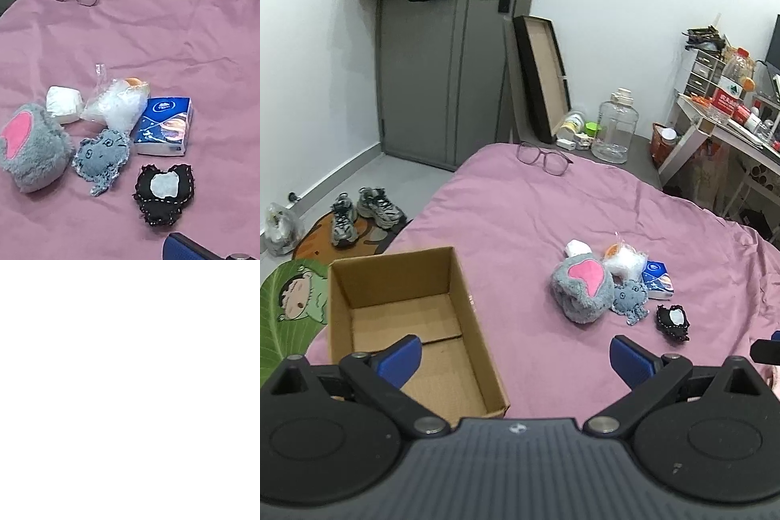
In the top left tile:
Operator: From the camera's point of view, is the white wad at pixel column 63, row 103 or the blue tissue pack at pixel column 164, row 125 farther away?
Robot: The white wad
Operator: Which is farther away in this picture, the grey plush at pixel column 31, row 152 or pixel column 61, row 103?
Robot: Pixel column 61, row 103
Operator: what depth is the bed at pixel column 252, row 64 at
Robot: Approximately 0.445 m
